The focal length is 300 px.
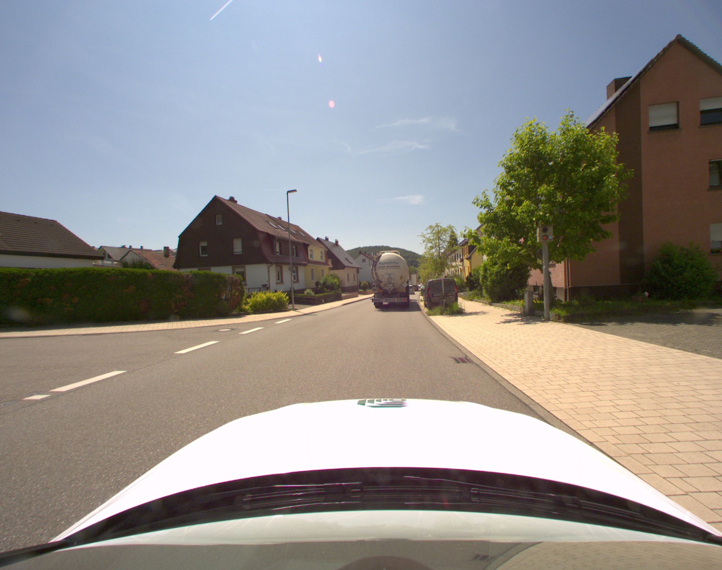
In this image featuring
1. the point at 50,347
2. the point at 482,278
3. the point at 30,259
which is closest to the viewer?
the point at 50,347

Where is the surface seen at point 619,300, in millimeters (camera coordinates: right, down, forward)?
(10546, 624, 11663)

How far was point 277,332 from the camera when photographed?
10754 mm

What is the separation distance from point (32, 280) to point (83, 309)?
1888 millimetres

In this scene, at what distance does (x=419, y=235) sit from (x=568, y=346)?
33.8ft

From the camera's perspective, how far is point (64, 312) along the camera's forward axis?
12907 mm

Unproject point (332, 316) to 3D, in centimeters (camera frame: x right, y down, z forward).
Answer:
(-148, 168, 1624)

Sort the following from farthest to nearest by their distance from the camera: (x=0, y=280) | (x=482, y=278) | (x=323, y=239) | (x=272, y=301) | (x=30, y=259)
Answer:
(x=323, y=239) → (x=30, y=259) → (x=272, y=301) → (x=482, y=278) → (x=0, y=280)

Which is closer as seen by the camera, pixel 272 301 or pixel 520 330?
pixel 520 330

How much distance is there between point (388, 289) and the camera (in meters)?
19.4

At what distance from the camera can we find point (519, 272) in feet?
53.0

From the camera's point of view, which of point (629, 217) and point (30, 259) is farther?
point (30, 259)

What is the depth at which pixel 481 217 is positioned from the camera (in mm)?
13397

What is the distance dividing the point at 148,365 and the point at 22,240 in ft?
98.7

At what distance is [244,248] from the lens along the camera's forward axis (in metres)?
27.3

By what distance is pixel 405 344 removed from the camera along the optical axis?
7.97 m

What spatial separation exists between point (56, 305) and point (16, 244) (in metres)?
19.3

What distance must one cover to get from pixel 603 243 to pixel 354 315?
12496 millimetres

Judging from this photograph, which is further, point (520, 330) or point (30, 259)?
point (30, 259)

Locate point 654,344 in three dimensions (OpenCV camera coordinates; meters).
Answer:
(5.96, 1.20, 5.76)

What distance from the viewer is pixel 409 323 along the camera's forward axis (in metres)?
12.6

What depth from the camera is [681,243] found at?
12430 millimetres

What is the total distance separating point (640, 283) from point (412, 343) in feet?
40.0
